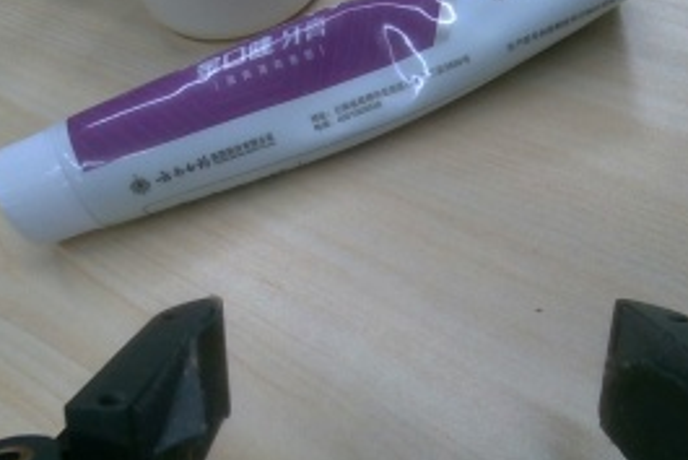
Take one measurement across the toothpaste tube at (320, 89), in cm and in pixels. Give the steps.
Actual span ≈ 3.6 cm
Edges: (295, 20), (343, 149)
Apparent span = √((343 − 295)² + (149 − 20)²) = 138 px
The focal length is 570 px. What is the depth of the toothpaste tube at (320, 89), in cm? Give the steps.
Distance from the camera = focal length × actual span / apparent span = 570 × 3.6 / 138 = 14.9 cm
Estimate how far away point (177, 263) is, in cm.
15.3
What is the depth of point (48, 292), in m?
0.15
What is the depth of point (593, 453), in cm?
11.7
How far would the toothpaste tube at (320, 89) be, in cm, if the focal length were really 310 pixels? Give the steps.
Distance from the camera = focal length × actual span / apparent span = 310 × 3.6 / 138 = 8.1 cm
